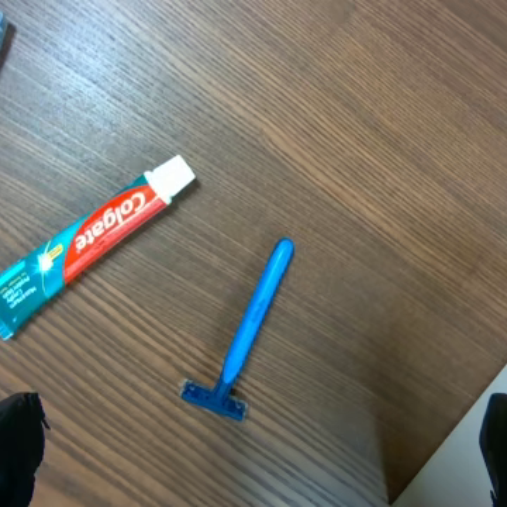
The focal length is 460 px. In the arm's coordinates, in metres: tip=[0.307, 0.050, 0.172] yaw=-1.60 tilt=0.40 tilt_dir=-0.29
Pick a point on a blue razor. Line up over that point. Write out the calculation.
Blue razor: pixel (252, 324)
Where the gripper would land: (229, 288)
Gap right in the image: about 0.014 m
Gap up in the image: about -0.020 m
Image right, in the arm's axes = (cos(yaw), sin(yaw)) = (cos(-1.60), sin(-1.60)) = (-0.029, -1.000)
Image up, in the arm's axes = (-sin(yaw), cos(yaw)) = (1.000, -0.029)
Move = gap right * image right + gap up * image up = 0.014 * (-0.029, -1.000) + (-0.020) * (1.000, -0.029) = (-0.020, -0.013) m
Goal = tip + move = (0.307, 0.050) + (-0.020, -0.013) = (0.287, 0.037) m
Length of the move = sqrt((-0.020)^2 + (-0.013)^2) = 0.024 m
Lined up before moving (within 0.02 m)? 0.024 >= 0.02, so no
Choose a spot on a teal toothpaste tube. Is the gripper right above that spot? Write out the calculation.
Teal toothpaste tube: pixel (82, 242)
Where the gripper would land: (229, 288)
Gap right in the image: about -0.082 m
Gap up in the image: about 0.028 m
Image right, in the arm's axes = (cos(yaw), sin(yaw)) = (cos(-1.60), sin(-1.60)) = (-0.029, -1.000)
Image up, in the arm's axes = (-sin(yaw), cos(yaw)) = (1.000, -0.029)
Move = gap right * image right + gap up * image up = -0.082 * (-0.029, -1.000) + 0.028 * (1.000, -0.029) = (0.030, 0.081) m
Goal = tip + move = (0.307, 0.050) + (0.030, 0.081) = (0.337, 0.131) m
Length of the move = sqrt(0.030^2 + 0.081^2) = 0.086 m
Lined up (within 0.02 m)? 0.086 >= 0.02, so no
